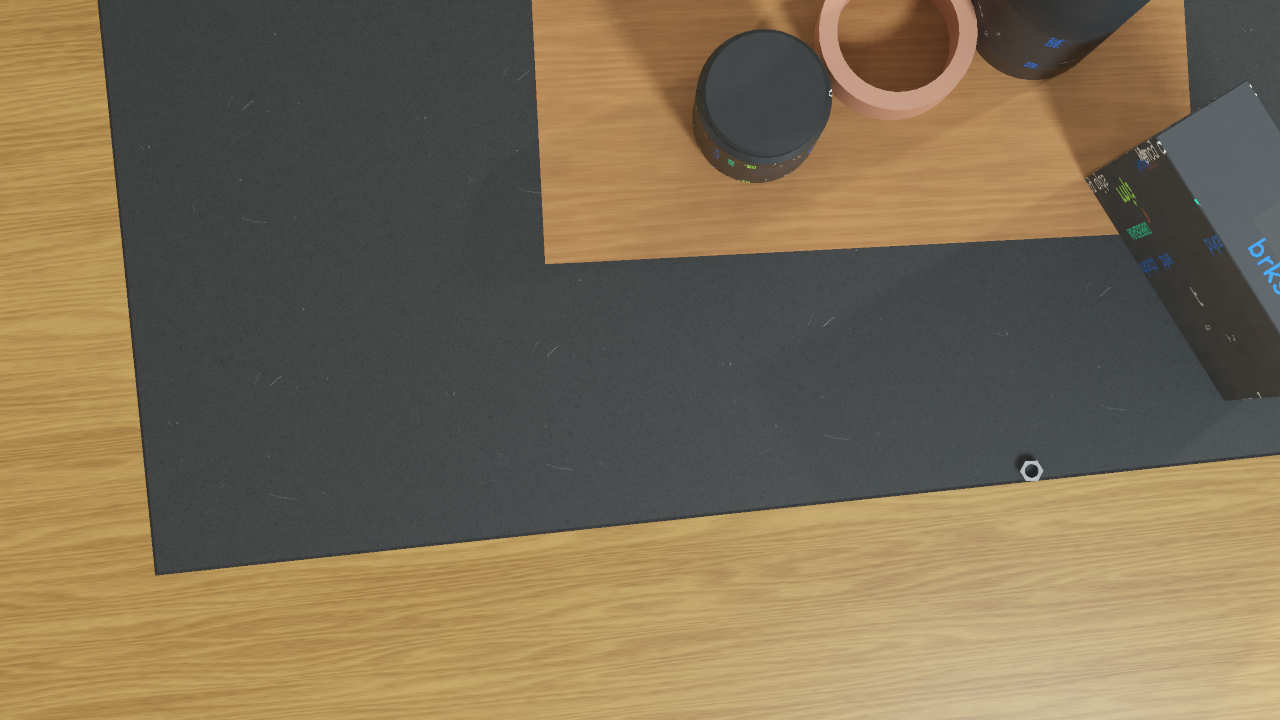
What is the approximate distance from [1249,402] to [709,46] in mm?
413

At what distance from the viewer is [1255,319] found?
1401 mm

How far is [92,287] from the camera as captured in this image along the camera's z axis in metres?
2.486

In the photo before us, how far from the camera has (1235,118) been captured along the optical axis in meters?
1.375

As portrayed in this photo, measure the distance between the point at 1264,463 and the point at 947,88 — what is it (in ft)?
3.488

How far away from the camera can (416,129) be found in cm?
159.5

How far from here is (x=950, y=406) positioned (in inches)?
62.54

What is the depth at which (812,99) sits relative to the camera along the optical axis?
1464 millimetres

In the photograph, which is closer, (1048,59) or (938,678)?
(1048,59)

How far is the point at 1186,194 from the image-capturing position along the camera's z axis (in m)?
1.383

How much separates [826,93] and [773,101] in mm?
32

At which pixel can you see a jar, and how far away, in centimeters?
(760,105), 146.4 centimeters

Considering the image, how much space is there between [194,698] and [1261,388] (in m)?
1.321

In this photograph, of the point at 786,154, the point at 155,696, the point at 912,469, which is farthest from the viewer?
the point at 155,696

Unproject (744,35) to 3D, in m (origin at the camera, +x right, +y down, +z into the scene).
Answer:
(0.062, -0.191, 1.466)

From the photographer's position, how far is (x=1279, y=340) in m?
1.379

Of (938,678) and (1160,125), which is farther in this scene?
(938,678)

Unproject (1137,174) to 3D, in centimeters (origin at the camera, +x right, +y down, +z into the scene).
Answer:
(29.2, -10.9, 145.9)
